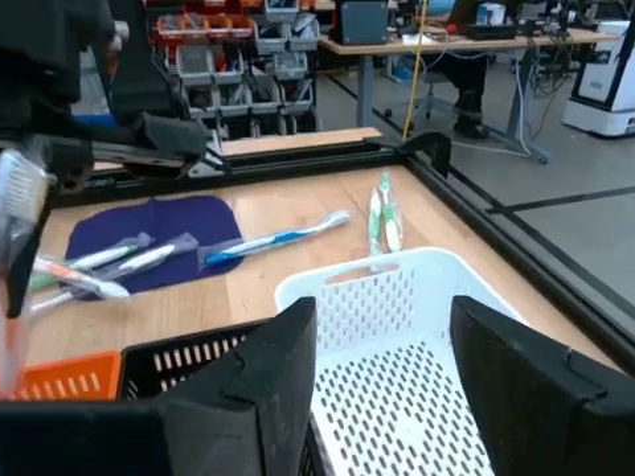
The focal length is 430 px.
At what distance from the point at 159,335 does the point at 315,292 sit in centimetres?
15.8

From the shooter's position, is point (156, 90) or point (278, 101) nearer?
point (156, 90)

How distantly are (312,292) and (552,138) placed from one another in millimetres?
3446

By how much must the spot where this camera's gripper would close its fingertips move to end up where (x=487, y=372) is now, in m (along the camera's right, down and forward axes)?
(0.017, 0.008, -0.026)

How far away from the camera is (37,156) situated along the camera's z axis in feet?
0.63

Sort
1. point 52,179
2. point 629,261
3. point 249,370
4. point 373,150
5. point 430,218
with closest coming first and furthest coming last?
point 249,370 → point 52,179 → point 430,218 → point 373,150 → point 629,261

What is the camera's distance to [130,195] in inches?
23.55

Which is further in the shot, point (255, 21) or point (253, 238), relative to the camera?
point (255, 21)

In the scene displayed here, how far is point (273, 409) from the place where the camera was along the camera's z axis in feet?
0.21

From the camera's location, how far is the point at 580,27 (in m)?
2.65

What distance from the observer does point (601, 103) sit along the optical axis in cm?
300.9

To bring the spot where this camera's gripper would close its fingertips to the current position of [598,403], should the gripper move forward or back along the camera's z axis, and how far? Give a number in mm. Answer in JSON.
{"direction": "back", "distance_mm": 55}

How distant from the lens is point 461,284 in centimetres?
32.0

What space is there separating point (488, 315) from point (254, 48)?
2189mm

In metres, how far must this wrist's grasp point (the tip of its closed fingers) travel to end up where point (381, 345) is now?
0.27

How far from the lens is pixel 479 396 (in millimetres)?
86

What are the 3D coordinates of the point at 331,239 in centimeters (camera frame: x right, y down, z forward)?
(1.7, 0.2, 51.1)

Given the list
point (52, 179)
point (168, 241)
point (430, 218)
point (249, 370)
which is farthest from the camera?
point (430, 218)

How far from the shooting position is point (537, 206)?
2.28m

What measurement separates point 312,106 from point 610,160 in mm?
2095

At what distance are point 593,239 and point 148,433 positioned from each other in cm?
238.9

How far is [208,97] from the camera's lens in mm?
2096

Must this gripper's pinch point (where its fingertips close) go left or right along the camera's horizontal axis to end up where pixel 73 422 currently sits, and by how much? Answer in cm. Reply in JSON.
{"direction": "left", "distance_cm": 3.6}

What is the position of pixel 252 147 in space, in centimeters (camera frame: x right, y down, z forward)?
(-11.1, -15.5, 74.1)

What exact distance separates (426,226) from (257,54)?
1819 millimetres

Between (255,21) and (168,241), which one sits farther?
(255,21)

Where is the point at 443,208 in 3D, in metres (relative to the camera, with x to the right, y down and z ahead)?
(0.171, -0.040, 0.568)
